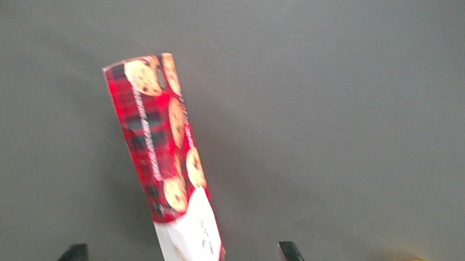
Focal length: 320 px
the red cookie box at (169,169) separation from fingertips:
131 mm
